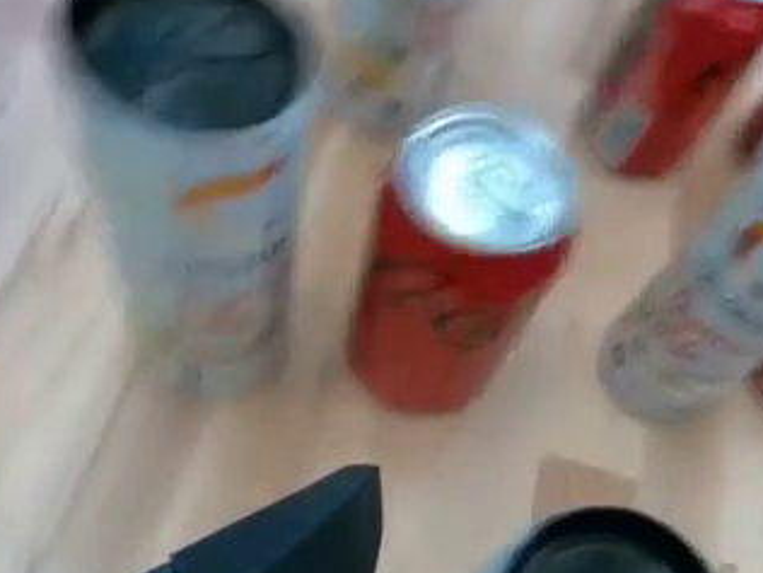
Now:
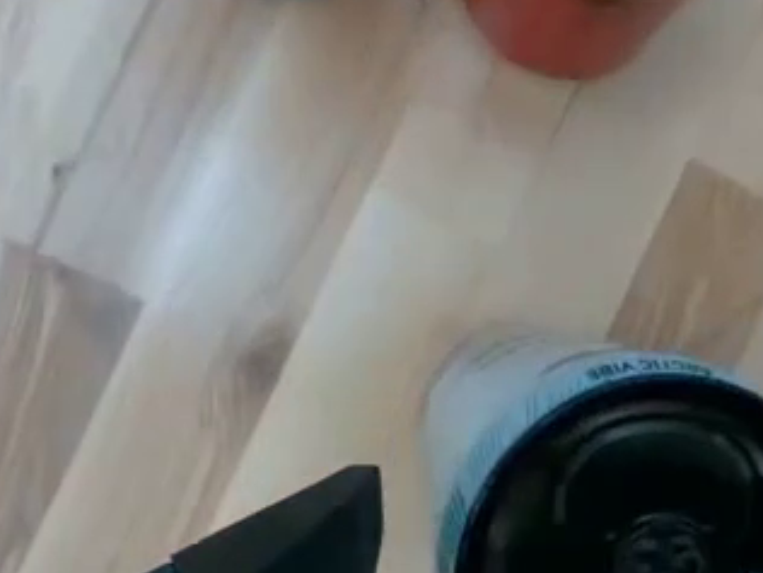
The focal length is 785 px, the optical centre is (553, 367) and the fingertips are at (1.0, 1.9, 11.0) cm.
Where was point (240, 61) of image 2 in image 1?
[185, 452]
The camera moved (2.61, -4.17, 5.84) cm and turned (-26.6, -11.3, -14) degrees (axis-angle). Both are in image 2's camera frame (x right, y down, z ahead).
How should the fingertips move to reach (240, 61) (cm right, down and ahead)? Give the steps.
In image 1: (185, 452)
Lens distortion: small
Corrected for the turn = (185, 452) rotated by (26.6, 11.3, 14) degrees = (375, 7)
Parallax in x = 375 − 240 = 135 px
Pixels from centre = 375 − 553 = -178 px
Depth = (focal length × move right − pixels from centre × move ahead) ÷ parallax = (785 × 2.61 − (-178) × 5.84) ÷ 135 = (2048.85 − (-1039.52)) ÷ 135 = 3088.37 ÷ 135 = 22.9 cm
Right of the camera = (x − centre x) × depth ÷ focal length = (240 − 553) × 22.9 ÷ 785 = -9.1 cm
Down from the camera = (y − centre y) × depth ÷ focal length = (61 − 367) × 22.9 ÷ 785 = -8.9 cm
From the fingertips = (right, down, depth) − fingertips = (-9.1, -8.9, 22.9) − (1.0, 1.9, 11.0) = (-10.1, -10.8, 11.9) cm
If I closed now, would that point be between the fingertips? no
